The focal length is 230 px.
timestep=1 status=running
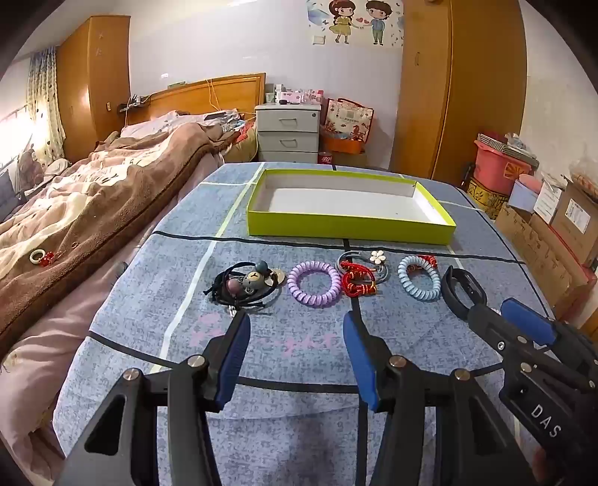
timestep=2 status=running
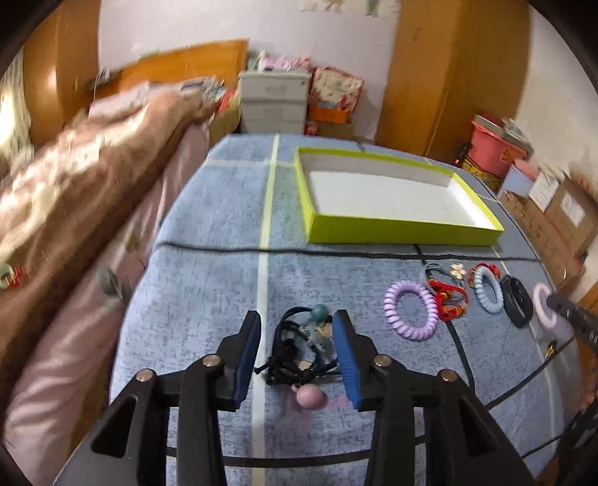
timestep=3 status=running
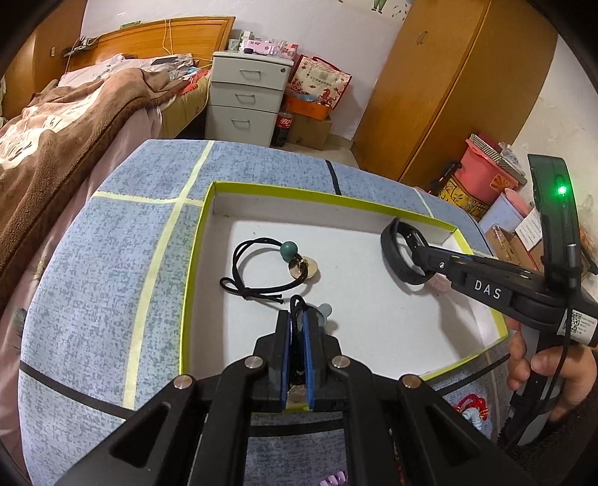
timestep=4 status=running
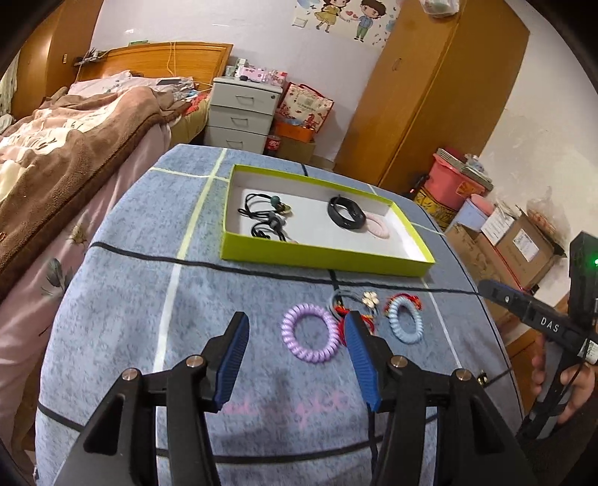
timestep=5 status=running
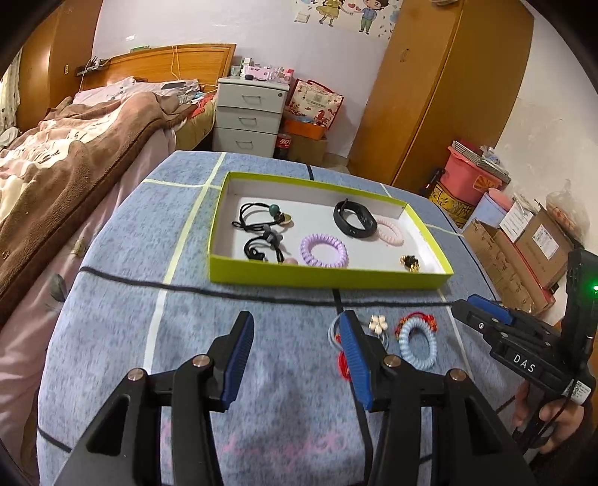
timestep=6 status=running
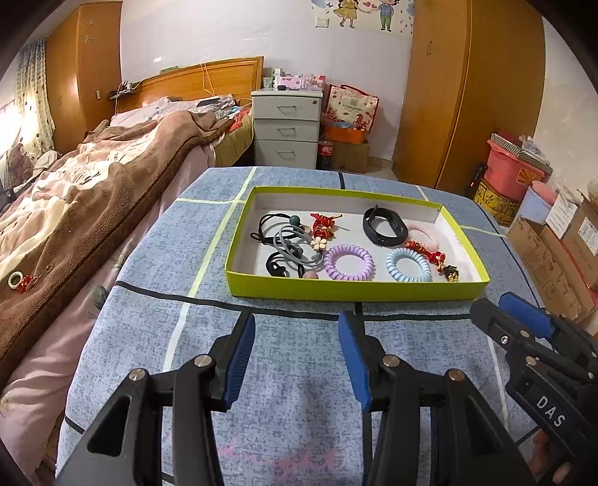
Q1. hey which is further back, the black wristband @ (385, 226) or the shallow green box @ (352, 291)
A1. the black wristband

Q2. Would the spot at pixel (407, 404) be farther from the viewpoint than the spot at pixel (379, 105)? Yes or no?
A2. no

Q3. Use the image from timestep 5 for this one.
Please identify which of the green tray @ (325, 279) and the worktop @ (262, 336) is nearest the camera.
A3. the worktop

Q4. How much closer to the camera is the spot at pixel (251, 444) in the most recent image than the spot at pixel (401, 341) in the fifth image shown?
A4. 65 mm

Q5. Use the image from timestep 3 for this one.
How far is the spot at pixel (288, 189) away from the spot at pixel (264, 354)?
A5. 131 mm

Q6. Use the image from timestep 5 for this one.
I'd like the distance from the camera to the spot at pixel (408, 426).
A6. 46 mm

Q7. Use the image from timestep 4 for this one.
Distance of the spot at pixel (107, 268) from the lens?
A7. 153 mm

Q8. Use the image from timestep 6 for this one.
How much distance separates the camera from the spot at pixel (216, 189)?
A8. 338 mm

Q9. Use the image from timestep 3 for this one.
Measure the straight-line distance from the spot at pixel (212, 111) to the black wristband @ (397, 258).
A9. 1219 mm

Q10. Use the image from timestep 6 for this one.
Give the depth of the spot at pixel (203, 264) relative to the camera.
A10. 228 mm

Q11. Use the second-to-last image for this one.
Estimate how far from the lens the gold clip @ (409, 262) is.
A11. 258 mm

